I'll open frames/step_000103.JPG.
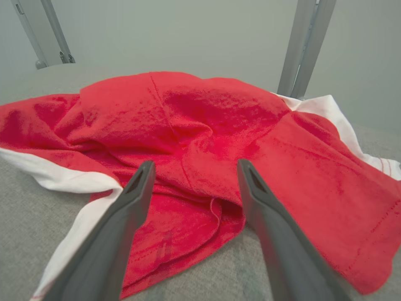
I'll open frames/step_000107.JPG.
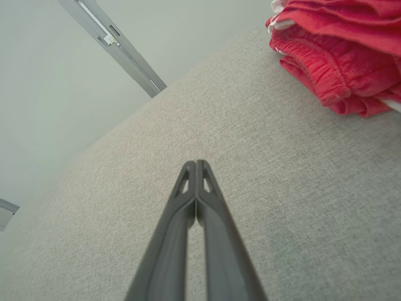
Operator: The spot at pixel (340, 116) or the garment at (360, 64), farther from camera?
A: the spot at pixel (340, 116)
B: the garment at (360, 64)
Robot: A
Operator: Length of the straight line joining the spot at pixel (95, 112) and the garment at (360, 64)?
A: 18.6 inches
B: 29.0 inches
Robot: B
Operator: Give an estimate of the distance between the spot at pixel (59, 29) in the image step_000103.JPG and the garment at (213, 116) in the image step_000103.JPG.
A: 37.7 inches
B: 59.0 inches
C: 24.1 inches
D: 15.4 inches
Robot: A
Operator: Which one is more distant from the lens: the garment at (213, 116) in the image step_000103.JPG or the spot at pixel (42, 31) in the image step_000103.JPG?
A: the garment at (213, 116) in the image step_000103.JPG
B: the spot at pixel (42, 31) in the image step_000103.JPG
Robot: B
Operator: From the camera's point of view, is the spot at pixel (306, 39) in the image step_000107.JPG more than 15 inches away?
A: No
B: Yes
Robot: A
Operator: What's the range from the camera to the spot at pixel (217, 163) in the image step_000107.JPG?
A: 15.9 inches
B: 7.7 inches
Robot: B
